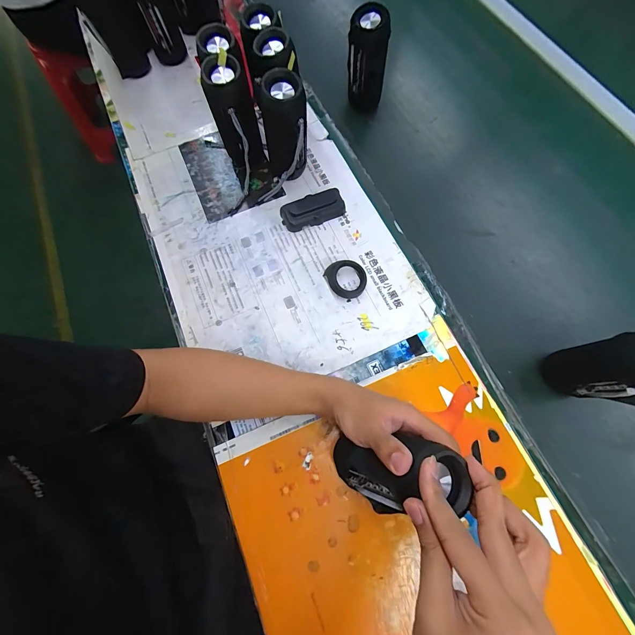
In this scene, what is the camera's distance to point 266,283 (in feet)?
1.605

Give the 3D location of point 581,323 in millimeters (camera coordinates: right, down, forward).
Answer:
(406, 10, 469)

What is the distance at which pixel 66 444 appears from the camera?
31.2 cm

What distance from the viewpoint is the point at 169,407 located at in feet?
1.225

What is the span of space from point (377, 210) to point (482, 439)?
0.381 m

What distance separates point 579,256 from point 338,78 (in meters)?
0.704

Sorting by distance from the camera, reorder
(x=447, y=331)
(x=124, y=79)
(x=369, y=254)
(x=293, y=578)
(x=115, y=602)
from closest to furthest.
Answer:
(x=115, y=602) → (x=293, y=578) → (x=447, y=331) → (x=369, y=254) → (x=124, y=79)

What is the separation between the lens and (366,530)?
373mm

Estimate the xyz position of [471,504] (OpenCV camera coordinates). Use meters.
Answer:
(0.134, 0.163, 0.264)

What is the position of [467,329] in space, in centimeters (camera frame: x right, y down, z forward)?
(22.2, 1.8, 44.9)

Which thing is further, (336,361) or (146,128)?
(146,128)

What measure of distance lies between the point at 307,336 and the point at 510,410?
0.976ft

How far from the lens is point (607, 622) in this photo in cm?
33.9

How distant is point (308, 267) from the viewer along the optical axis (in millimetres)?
496

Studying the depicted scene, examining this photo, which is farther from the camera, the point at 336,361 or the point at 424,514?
the point at 336,361

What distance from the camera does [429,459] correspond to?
0.811 ft

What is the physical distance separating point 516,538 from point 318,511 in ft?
0.726

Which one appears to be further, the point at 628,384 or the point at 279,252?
the point at 279,252

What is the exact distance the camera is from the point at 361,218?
20.46 inches

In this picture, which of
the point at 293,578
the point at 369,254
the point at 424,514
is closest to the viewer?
the point at 424,514

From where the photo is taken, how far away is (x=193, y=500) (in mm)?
457

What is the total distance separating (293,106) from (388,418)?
419 millimetres

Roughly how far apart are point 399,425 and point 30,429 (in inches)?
13.48
